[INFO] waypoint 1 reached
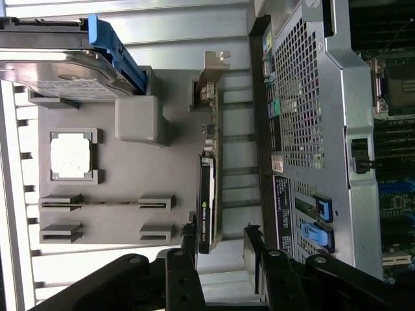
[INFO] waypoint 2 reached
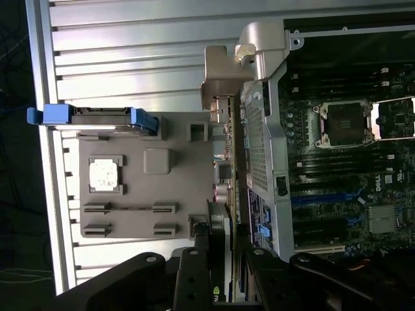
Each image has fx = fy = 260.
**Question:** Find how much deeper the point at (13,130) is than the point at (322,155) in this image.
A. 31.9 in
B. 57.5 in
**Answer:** A. 31.9 in

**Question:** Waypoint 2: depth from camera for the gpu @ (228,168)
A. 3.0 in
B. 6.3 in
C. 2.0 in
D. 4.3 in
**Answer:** B. 6.3 in

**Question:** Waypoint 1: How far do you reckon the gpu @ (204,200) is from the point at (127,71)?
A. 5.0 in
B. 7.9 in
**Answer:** A. 5.0 in

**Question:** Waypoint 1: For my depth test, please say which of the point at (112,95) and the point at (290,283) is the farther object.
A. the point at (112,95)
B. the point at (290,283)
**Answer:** A. the point at (112,95)

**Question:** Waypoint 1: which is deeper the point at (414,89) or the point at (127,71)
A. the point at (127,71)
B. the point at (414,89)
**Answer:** B. the point at (414,89)

